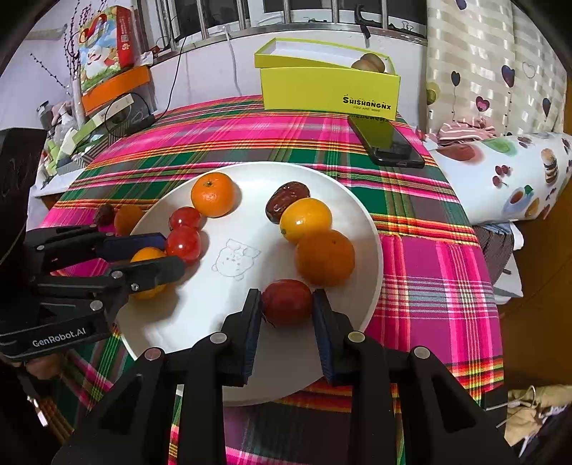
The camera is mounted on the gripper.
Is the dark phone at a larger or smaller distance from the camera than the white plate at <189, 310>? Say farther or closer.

Farther.

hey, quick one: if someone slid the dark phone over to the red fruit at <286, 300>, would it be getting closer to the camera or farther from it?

Closer.

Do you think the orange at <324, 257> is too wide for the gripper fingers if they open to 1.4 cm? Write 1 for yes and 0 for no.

1

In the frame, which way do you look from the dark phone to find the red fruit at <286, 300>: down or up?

Down.

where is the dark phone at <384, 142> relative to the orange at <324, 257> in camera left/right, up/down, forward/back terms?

Right 11.3 cm; up 14.1 cm; forward 13.3 cm.

